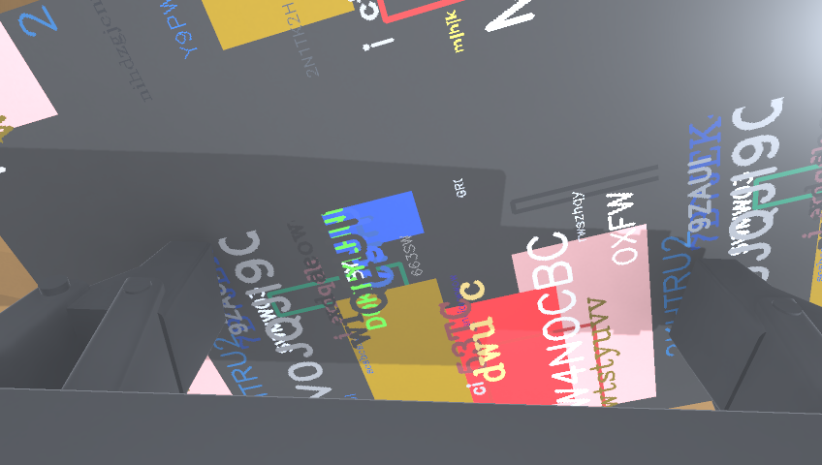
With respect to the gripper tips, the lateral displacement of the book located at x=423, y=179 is 7 millimeters to the left.
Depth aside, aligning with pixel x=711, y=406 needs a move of 90 millimeters to the right and 63 millimeters down.
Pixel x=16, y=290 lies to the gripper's left.
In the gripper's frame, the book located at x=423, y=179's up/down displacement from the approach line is 26 millimeters up.
